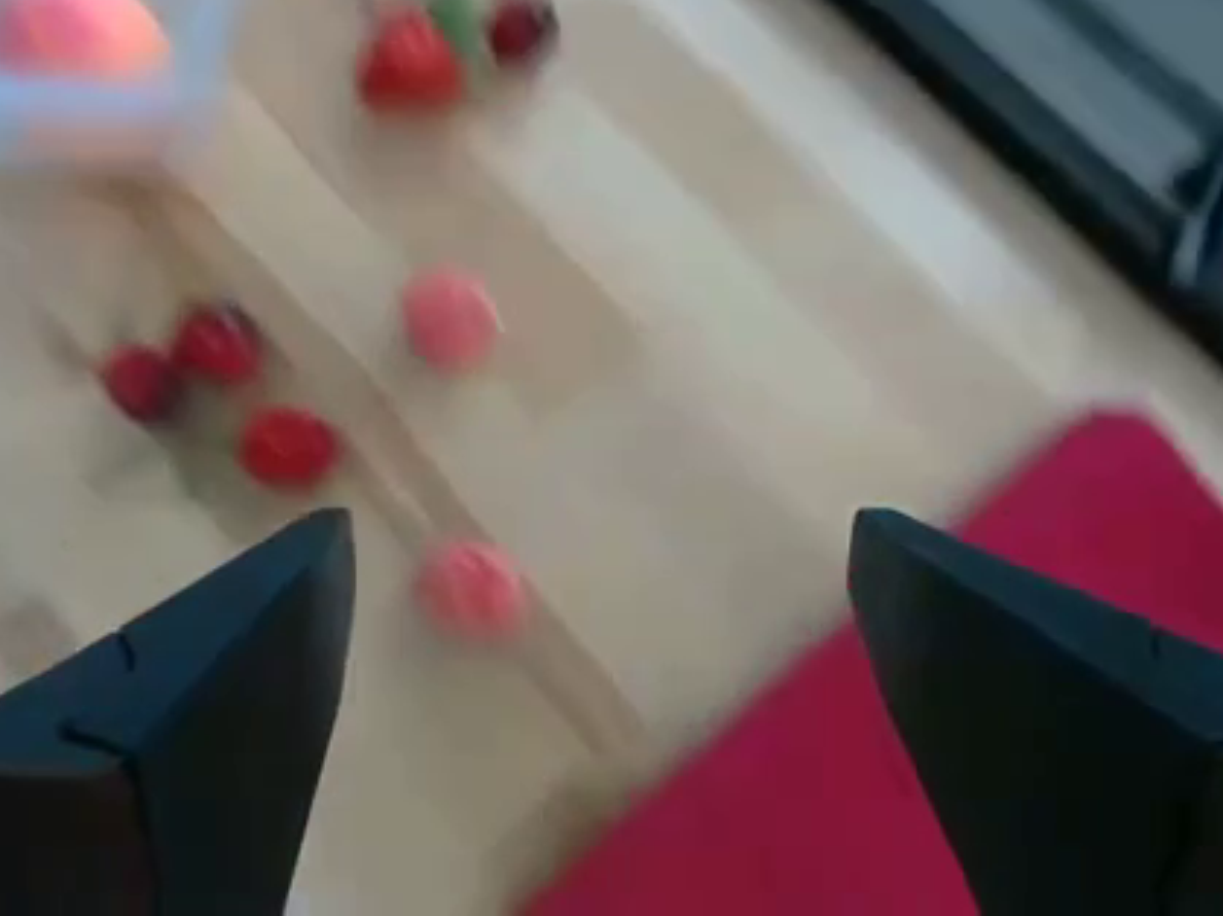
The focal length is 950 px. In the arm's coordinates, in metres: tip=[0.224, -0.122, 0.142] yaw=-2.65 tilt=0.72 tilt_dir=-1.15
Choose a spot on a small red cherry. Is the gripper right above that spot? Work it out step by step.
Small red cherry: pixel (287, 444)
Going straight down, the gripper lands at: (540, 663)
Offset right in the image ≈ -0.069 m
Offset up in the image ≈ 0.054 m
Image right, in the arm's axes = (cos(yaw), sin(yaw)) = (cos(-2.65), sin(-2.65)) = (-0.882, -0.472)
Image up, in the arm's axes = (-sin(yaw), cos(yaw)) = (0.472, -0.882)
Move = offset right × image right + offset up × image up = -0.069 × (-0.882, -0.472) + 0.054 × (0.472, -0.882) = (0.086, -0.015) m
Target = tip + move = (0.224, -0.122) + (0.086, -0.015) = (0.310, -0.137) m
Distance to move = √(0.086² + (-0.015)²) = 0.087 m
Lined up (within 0.02 m)? 0.087 ≥ 0.02, so no
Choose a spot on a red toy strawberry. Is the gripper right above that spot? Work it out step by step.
Red toy strawberry: pixel (410, 74)
Going straight down, the gripper lands at: (540, 663)
Offset right in the image ≈ -0.042 m
Offset up in the image ≈ 0.172 m
Image right, in the arm's axes = (cos(yaw), sin(yaw)) = (cos(-2.65), sin(-2.65)) = (-0.882, -0.472)
Image up, in the arm's axes = (-sin(yaw), cos(yaw)) = (0.472, -0.882)
Move = offset right × image right + offset up × image up = -0.042 × (-0.882, -0.472) + 0.172 × (0.472, -0.882) = (0.118, -0.132) m
Target = tip + move = (0.224, -0.122) + (0.118, -0.132) = (0.342, -0.254) m
Distance to move = √(0.118² + (-0.132)²) = 0.177 m
Lined up (within 0.02 m)? 0.177 ≥ 0.02, so no
